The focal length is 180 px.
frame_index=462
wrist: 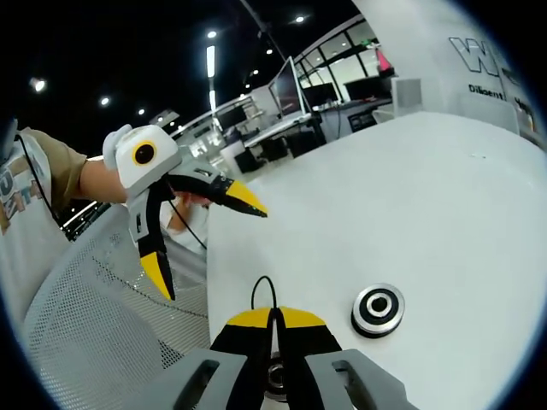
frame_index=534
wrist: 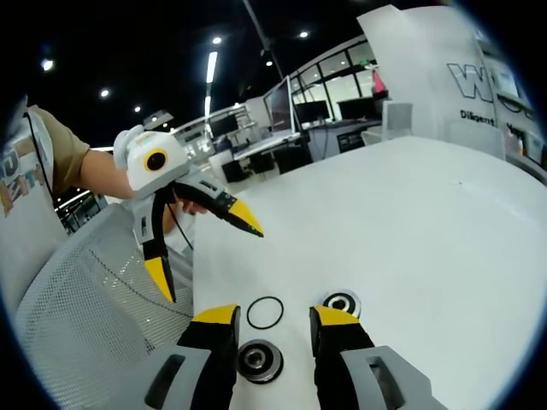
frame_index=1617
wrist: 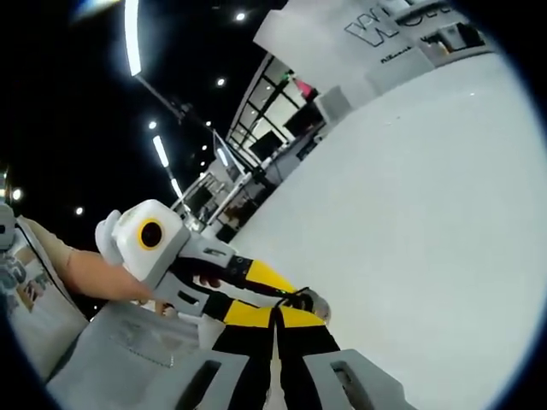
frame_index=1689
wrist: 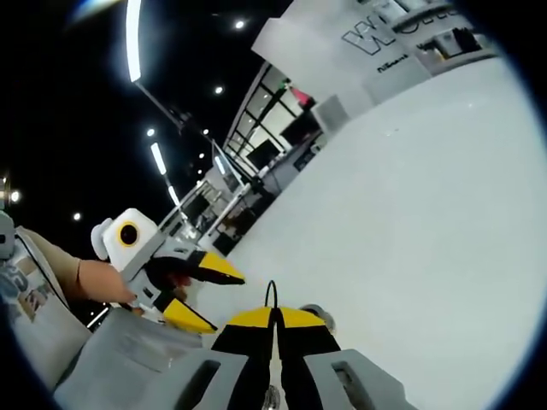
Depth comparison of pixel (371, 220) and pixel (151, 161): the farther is pixel (151, 161).
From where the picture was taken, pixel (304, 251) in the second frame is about 0.25 m away.
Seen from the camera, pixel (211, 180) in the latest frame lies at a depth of 4.46 m.
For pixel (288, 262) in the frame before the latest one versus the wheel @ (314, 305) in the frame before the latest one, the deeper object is pixel (288, 262) in the frame before the latest one.
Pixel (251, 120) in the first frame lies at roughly 3.58 m from the camera.
